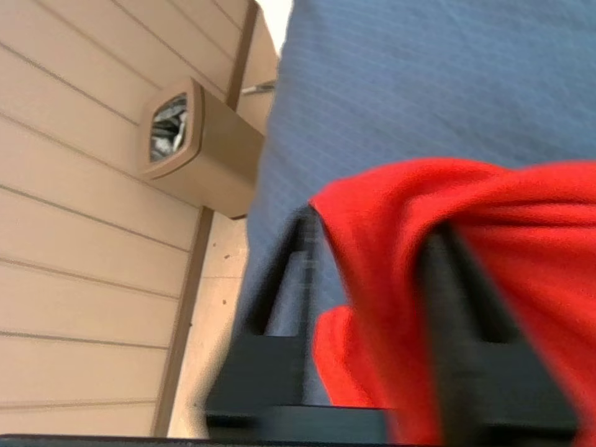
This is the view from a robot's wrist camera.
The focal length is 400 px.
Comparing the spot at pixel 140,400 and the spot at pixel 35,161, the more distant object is the spot at pixel 140,400.
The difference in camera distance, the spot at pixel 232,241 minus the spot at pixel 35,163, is two hundred seventy-six millimetres.
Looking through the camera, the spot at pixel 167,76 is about one thousand fifty-nine millimetres away.
